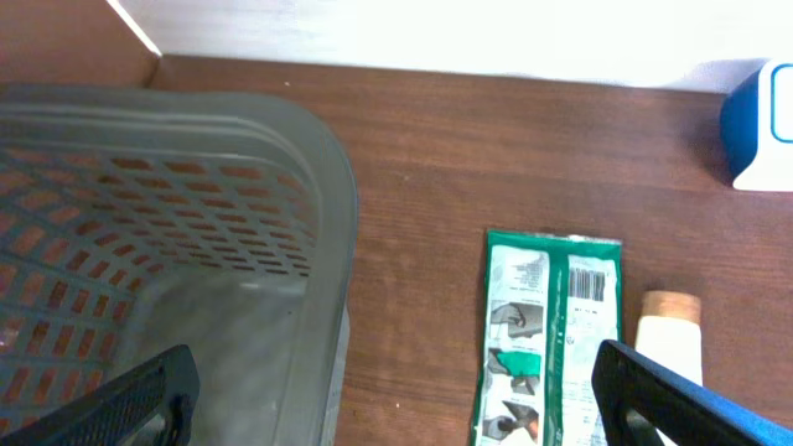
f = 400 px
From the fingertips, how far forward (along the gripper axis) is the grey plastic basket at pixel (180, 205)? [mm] 192mm.
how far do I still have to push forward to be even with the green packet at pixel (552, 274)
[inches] 11.3in.
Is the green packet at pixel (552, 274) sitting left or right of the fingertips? Right.
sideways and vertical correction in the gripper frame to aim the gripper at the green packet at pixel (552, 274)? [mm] Right 162mm, then down 162mm.
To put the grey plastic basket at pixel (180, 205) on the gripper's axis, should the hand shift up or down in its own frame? Down.
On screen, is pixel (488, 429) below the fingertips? Yes.
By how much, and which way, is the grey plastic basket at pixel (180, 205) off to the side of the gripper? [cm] Left 15.6cm.
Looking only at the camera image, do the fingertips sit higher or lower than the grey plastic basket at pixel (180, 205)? Lower.
